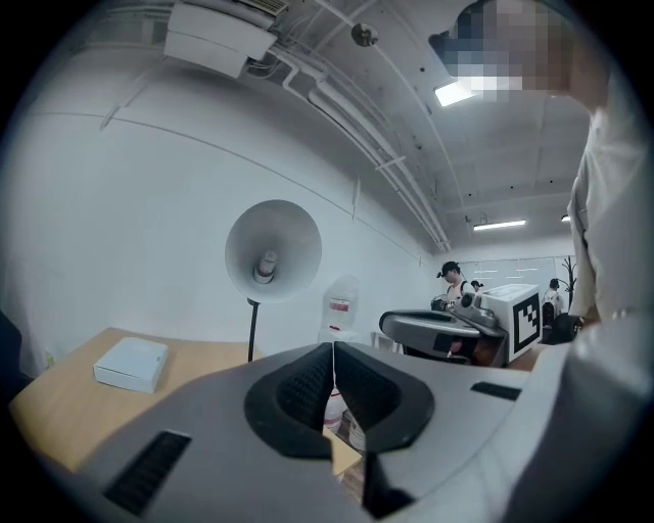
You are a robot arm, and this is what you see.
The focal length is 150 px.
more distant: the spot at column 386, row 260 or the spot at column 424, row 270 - the spot at column 424, row 270
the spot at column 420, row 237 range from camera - 3.5 metres
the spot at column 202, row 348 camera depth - 0.7 metres
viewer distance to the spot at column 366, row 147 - 1.4 metres
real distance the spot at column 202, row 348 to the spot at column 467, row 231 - 5.6 metres
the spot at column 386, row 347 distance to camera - 2.2 metres
